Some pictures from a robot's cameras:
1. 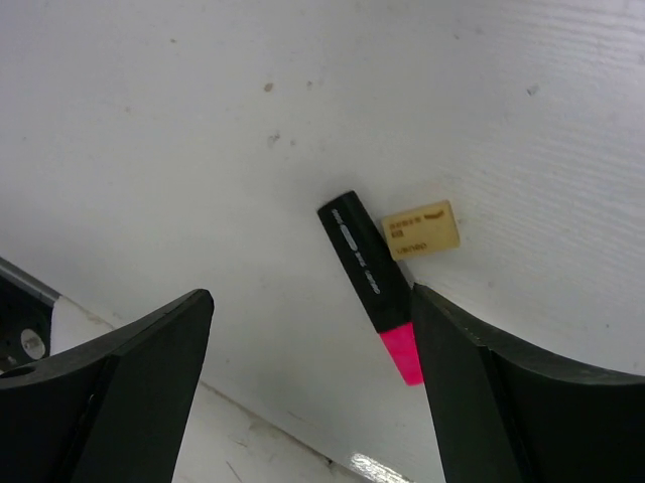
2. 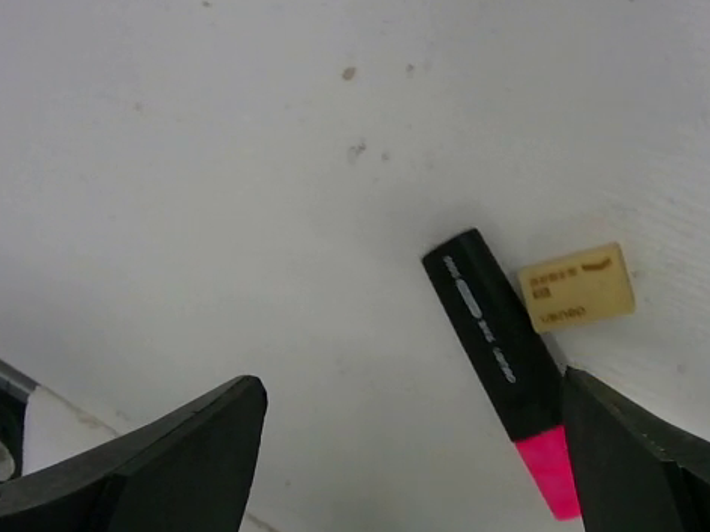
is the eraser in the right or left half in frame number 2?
right
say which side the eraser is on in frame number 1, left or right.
right
